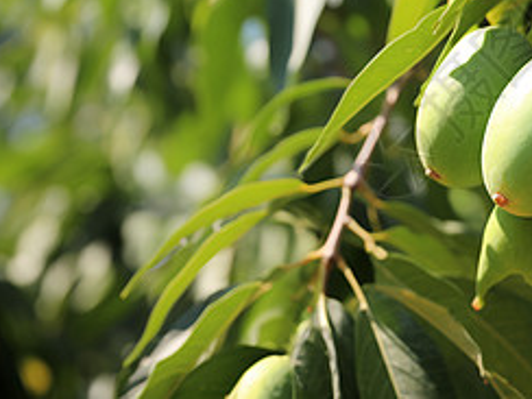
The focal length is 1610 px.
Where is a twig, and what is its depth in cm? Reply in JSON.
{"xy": [356, 182], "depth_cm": 107.1}
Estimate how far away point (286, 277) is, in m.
1.075
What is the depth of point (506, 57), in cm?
86.9
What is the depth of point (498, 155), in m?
0.806
